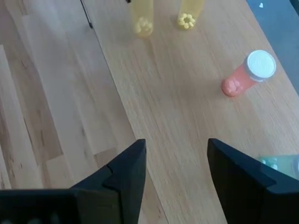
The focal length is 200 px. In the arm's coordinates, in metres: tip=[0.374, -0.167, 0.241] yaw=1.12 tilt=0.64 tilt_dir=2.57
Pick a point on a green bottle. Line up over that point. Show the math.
Green bottle: pixel (297, 167)
Where the gripper would land: (162, 157)
Gap right in the image ≈ 0.100 m
Gap up in the image ≈ -0.010 m
Image right, in the arm's axes = (cos(yaw), sin(yaw)) = (cos(1.12), sin(1.12)) = (0.436, 0.900)
Image up, in the arm's axes = (-sin(yaw), cos(yaw)) = (-0.900, 0.436)
Move = gap right * image right + gap up * image up = 0.100 * (0.436, 0.900) + (-0.010) * (-0.900, 0.436) = (0.053, 0.086) m
Goal = tip + move = (0.374, -0.167) + (0.053, 0.086) = (0.427, -0.081) m
Length of the move = sqrt(0.053^2 + 0.086^2) = 0.101 m
Lined up already (within 0.02 m)? 0.101 >= 0.02, so no
